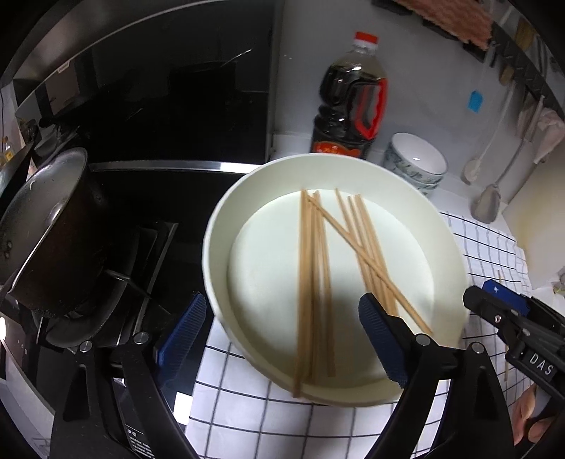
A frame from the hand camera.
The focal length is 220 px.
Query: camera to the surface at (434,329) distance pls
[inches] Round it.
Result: Roughly 7 in from the viewpoint.
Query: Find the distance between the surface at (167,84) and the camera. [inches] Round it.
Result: Its depth is about 9 in.
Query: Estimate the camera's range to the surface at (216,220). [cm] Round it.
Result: Maybe 20 cm.
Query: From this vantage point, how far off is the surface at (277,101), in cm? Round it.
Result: About 34 cm.
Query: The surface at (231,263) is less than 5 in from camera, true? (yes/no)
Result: No.
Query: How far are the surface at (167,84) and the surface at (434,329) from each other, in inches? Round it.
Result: I'd say 19 in.
